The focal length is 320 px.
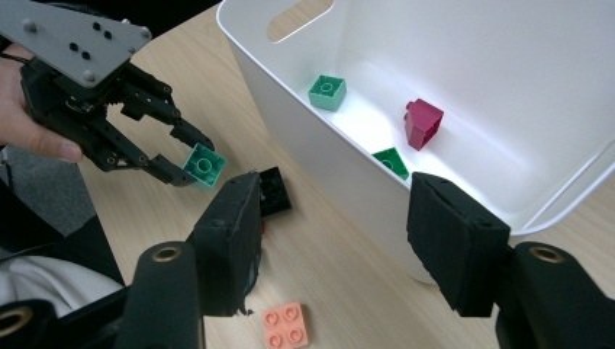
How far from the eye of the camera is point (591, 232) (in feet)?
0.863

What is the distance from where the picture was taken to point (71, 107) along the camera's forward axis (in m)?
0.223

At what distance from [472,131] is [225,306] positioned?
0.315 m

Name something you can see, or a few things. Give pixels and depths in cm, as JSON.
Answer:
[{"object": "crimson brick", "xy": [424, 124], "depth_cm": 29.7}, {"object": "teal brick", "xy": [203, 166], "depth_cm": 29.6}]

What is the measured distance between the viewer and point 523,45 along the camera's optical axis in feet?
0.794

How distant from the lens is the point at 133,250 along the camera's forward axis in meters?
0.309

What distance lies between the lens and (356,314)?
0.838 feet

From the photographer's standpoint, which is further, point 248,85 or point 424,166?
point 424,166

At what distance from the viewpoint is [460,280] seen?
0.243 ft

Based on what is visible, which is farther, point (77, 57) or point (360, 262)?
point (360, 262)

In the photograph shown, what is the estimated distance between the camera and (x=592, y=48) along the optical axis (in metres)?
0.206

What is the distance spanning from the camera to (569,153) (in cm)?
24.6

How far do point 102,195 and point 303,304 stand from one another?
0.253 metres

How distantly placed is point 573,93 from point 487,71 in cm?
6.8

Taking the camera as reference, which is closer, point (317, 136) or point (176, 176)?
point (317, 136)

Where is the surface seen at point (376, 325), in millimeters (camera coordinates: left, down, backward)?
(-55, 120, -250)

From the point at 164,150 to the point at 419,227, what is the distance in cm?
34.1

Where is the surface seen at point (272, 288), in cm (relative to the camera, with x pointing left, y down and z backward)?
(3.0, 9.9, -27.4)
